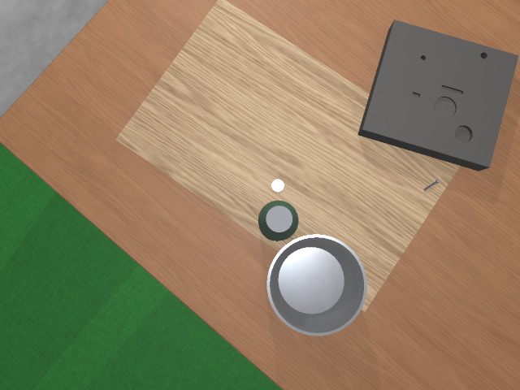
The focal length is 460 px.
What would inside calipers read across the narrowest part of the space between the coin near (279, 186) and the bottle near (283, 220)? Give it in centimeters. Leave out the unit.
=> 2
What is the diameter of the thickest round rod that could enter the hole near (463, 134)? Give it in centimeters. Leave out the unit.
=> 2
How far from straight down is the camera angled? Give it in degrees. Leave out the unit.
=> 6
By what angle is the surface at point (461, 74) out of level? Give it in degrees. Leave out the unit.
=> 0
